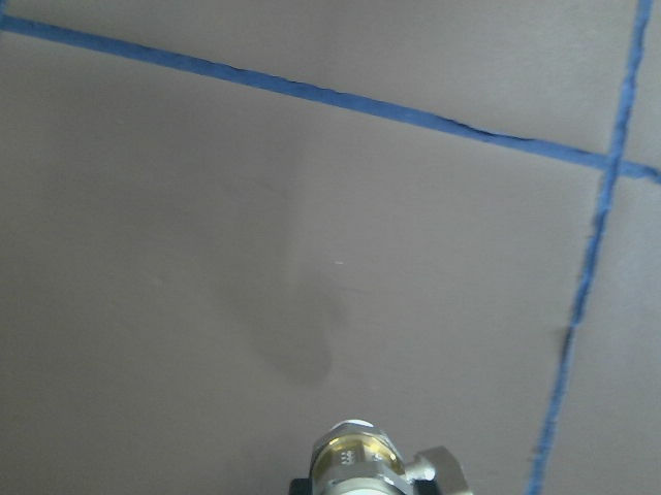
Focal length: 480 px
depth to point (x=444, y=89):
305 mm
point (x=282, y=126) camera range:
302 mm
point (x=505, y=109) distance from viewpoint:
306 mm
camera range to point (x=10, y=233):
295 mm
